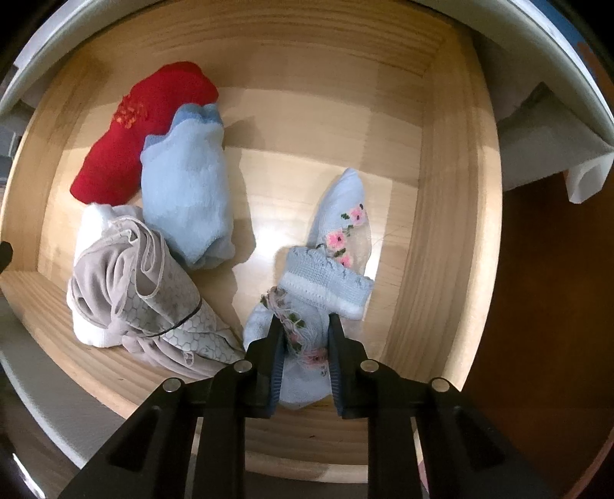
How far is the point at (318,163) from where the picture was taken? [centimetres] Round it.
15

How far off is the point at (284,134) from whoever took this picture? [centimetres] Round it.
15

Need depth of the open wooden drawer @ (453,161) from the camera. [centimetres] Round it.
10

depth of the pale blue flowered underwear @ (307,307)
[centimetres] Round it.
11

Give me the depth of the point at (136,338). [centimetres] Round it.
9

